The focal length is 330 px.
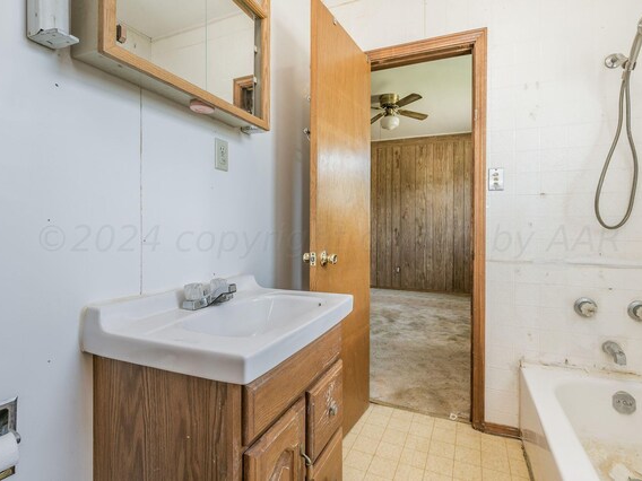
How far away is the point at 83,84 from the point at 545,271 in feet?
6.55

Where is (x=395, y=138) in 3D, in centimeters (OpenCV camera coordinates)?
(125, -172, 554)

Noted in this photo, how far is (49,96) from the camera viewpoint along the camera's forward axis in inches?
30.3

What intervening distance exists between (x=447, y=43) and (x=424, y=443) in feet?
6.99

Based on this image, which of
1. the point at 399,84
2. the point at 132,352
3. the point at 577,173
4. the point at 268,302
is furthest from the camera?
the point at 399,84

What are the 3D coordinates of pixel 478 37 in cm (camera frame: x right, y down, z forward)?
(84, -108, 175)

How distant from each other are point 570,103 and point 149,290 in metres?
2.02

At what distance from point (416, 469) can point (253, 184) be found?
1479 millimetres

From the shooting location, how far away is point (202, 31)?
3.81 ft

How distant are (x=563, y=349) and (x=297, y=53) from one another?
2071mm

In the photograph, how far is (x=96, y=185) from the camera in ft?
2.85

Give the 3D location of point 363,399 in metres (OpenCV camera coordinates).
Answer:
(0.25, 0.93, 1.95)

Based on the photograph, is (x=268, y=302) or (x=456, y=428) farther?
(x=456, y=428)

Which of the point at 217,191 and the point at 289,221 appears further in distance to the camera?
the point at 289,221

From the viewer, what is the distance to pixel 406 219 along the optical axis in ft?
18.0

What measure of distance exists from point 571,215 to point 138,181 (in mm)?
1885

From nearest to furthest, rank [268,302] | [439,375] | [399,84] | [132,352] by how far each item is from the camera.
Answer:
[132,352] → [268,302] → [439,375] → [399,84]

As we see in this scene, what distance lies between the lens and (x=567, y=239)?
1.63 m

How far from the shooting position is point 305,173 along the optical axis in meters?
1.91

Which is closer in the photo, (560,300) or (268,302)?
(268,302)

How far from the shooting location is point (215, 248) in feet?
4.15

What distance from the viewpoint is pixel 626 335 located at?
154cm

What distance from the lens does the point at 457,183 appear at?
5.15 m
